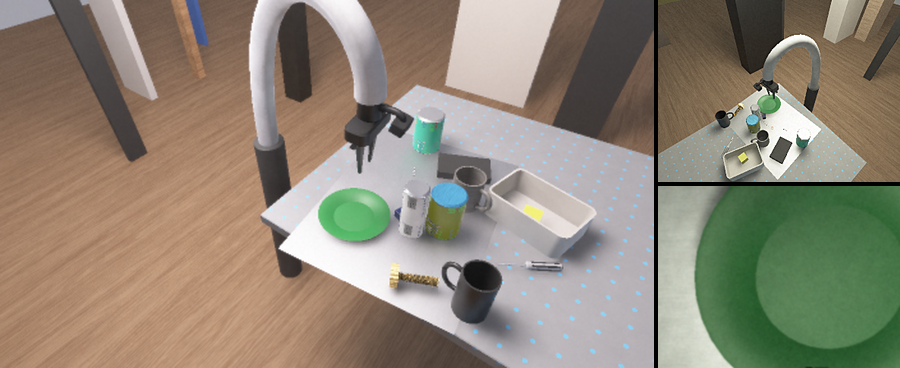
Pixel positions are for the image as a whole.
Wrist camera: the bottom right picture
- So how far away from us is the spot at pixel (804, 244) in this picture? Measure in millimeters. Just the number.
= 260
- depth of the spot at pixel (883, 281)
Measure in millimeters. Just the number.
= 265
- How far from the camera would you say the plate located at (834, 271) is? Measure in millimeters. Just the number.
= 264
- Need depth of the spot at pixel (730, 232) from the camera. Measure in millimeters. Just the number.
= 250
